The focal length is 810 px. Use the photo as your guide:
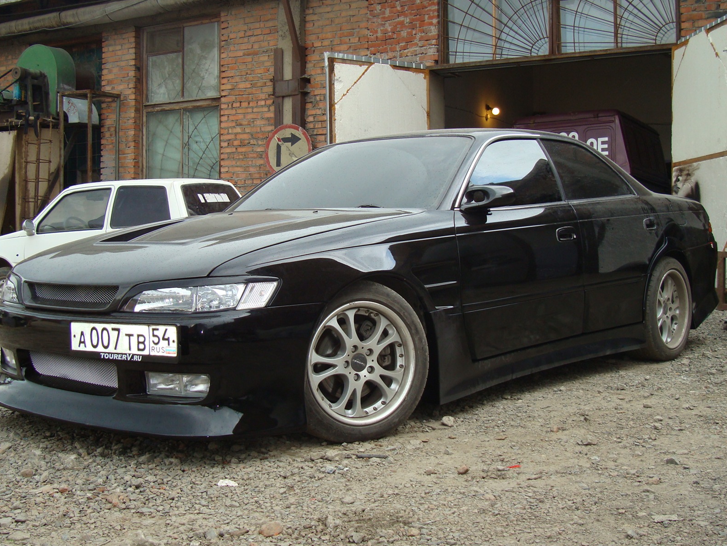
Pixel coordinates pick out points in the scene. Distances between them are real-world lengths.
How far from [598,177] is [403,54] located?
6248 millimetres

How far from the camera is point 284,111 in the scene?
11.5 meters

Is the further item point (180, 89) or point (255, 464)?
point (180, 89)

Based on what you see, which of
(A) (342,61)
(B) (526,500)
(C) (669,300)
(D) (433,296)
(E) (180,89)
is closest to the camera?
(B) (526,500)

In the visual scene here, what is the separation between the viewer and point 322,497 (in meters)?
2.76

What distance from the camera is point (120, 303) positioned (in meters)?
3.09

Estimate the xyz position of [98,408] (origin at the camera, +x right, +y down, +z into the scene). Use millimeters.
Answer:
(-1033, 526, 3129)

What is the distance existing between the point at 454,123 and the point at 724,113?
17.1 ft

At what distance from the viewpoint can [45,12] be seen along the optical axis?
14144 mm

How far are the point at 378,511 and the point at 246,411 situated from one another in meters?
0.67

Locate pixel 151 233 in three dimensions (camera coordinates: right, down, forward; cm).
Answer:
(-100, -18, 378)

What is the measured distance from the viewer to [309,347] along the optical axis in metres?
3.13

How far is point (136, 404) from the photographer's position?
10.0 ft

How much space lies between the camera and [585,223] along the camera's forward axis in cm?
454

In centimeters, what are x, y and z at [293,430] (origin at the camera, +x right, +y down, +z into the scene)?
(-27, 61, 312)

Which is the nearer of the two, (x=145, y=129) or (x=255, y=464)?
(x=255, y=464)

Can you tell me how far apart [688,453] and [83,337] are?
2443 mm

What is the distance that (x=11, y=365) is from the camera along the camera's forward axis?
3579 millimetres

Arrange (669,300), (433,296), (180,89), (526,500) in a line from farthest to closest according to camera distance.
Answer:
1. (180,89)
2. (669,300)
3. (433,296)
4. (526,500)

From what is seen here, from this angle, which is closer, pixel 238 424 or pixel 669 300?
pixel 238 424

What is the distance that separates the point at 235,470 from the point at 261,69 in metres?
9.54

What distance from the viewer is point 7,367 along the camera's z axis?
11.9ft

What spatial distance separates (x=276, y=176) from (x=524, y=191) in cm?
142
